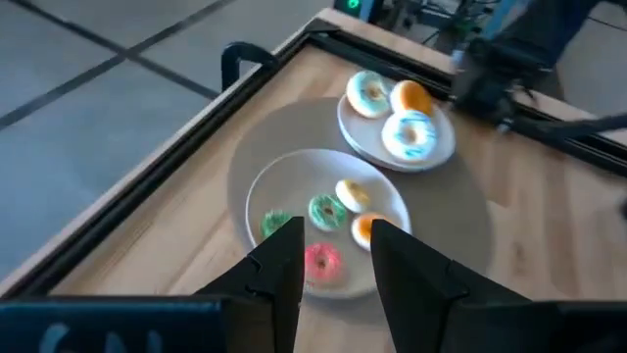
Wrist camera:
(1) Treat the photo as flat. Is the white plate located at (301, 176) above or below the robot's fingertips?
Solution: above
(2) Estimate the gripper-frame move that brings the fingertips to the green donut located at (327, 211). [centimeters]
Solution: right by 0.3, then down by 11.5, then forward by 25.8
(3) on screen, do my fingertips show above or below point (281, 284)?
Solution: above
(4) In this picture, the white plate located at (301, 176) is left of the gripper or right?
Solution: left
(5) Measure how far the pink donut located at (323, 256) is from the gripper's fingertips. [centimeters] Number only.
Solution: 25.1
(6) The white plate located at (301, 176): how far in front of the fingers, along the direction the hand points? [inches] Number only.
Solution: 12.1
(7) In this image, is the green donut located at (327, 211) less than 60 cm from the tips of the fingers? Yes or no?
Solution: yes
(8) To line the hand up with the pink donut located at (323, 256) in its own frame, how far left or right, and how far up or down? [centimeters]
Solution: left by 0.2, then down by 14.5
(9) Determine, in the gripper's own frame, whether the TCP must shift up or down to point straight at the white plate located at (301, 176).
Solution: down
